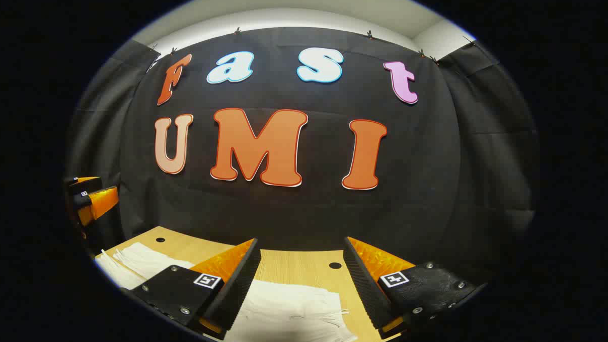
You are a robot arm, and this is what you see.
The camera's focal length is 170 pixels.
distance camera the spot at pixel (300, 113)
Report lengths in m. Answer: 0.515 m
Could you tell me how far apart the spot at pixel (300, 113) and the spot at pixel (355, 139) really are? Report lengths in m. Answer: 0.220 m
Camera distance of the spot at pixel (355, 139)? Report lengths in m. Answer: 0.550 m
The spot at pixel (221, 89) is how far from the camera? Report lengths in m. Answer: 0.489 m
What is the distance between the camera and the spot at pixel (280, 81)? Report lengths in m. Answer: 0.502 m
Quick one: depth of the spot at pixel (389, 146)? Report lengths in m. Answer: 0.562 m
